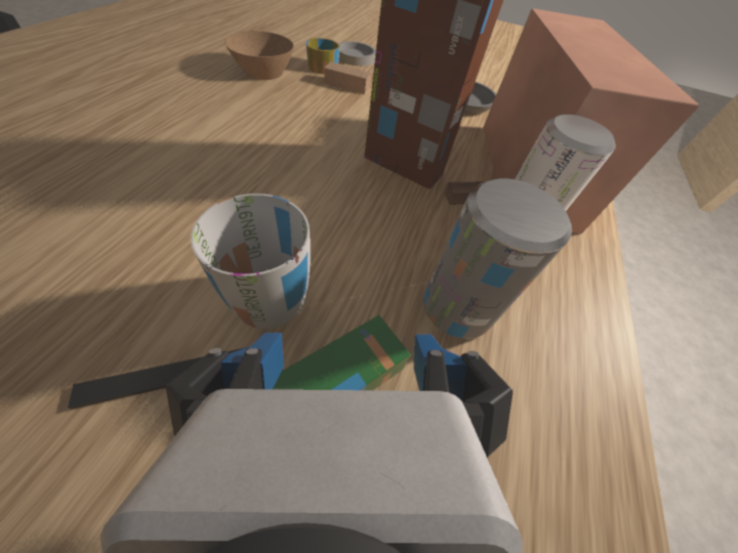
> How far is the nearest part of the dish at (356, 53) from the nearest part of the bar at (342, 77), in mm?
70 mm
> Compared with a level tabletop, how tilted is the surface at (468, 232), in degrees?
90 degrees
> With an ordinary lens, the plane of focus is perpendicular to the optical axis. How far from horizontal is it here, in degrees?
37 degrees
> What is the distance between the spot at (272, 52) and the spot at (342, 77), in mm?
140 mm
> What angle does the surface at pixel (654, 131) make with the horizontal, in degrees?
90 degrees
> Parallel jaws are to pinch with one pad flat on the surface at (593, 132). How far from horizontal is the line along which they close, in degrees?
90 degrees
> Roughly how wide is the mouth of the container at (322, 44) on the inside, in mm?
52 mm
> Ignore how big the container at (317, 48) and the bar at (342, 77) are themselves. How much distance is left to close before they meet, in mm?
10 mm
